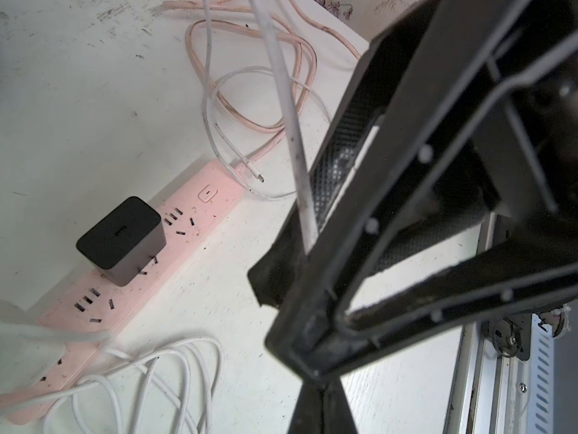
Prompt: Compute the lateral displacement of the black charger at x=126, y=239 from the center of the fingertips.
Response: 13.4 cm to the left, approximately.

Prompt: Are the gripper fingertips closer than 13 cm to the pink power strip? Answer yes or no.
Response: No.

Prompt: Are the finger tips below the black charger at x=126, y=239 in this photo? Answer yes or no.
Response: Yes.

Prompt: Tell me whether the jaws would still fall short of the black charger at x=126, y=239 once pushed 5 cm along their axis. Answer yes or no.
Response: Yes.

